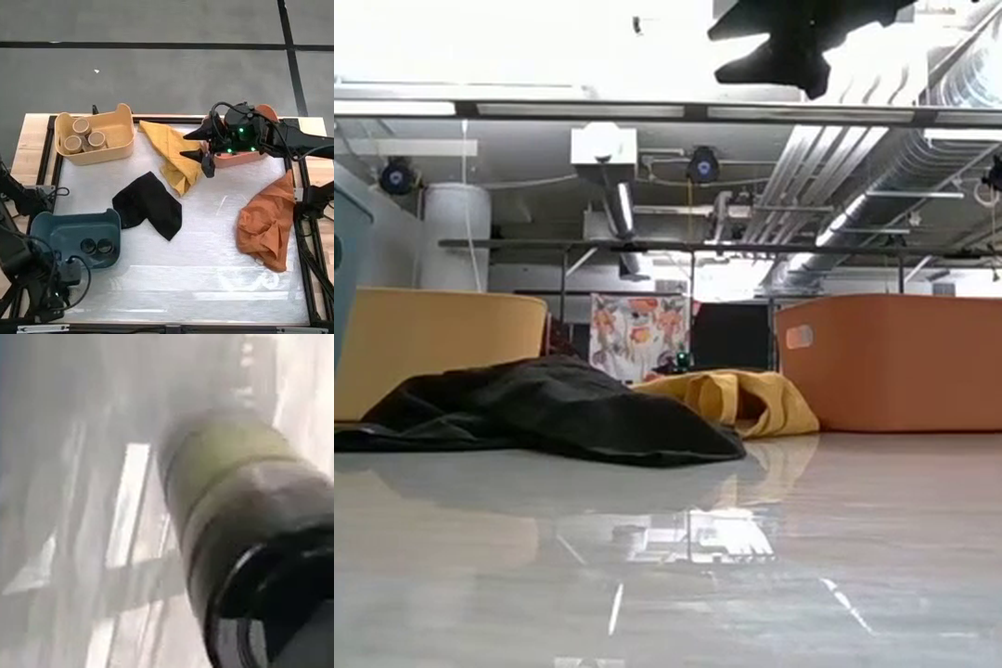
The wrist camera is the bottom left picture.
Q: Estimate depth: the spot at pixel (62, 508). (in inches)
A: 8.5 inches
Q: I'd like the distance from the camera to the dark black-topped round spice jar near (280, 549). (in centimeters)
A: 10.7 centimeters
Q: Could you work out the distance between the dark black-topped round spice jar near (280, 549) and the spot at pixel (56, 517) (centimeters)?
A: 12.4 centimeters
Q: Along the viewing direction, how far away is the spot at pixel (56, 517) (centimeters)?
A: 21.8 centimeters
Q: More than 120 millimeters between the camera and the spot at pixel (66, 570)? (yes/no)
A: yes
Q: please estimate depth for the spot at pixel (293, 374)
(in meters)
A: 0.209 meters
